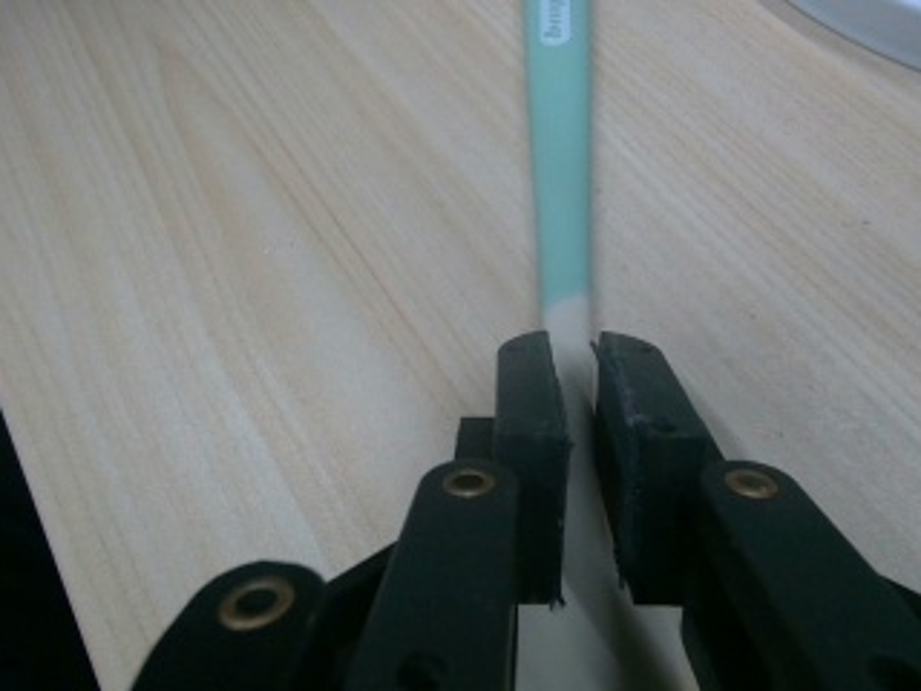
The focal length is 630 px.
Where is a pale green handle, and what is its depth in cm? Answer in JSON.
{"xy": [554, 165], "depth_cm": 13.3}
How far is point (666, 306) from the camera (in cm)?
12.1
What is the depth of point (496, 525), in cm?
6.2
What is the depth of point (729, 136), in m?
0.134
